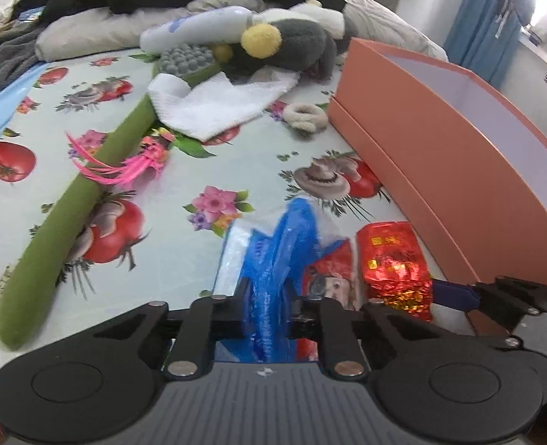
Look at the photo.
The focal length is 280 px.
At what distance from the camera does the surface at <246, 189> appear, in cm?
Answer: approx. 26.3 cm
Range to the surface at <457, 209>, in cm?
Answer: approx. 21.1 cm
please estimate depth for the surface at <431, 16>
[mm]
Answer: approx. 1517 mm
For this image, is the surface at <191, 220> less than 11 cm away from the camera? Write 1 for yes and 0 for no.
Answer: 0
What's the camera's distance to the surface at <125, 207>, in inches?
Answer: approx. 8.9 in
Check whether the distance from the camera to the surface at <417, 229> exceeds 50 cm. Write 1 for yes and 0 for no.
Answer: 0
